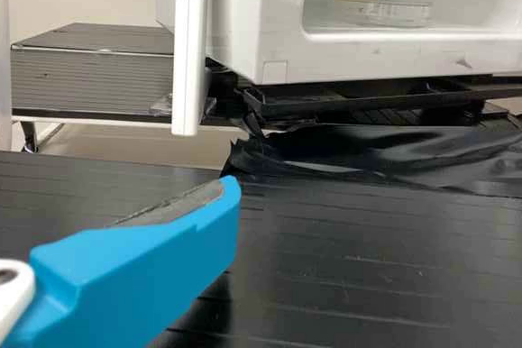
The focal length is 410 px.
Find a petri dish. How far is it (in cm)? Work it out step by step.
Pixel: (356, 9)
Opposite edges: (335, 8), (431, 14)
Size in the image = √((431 - 335)² + (14 - 8)²) = 96 px
Physical size ≈ 9.5 cm
Depth = focal length · physical size / size in the image = 410 · 9.5 / 96 = 40.6 cm
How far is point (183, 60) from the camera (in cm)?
32.2
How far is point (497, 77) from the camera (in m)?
0.399
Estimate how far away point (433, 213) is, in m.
0.227
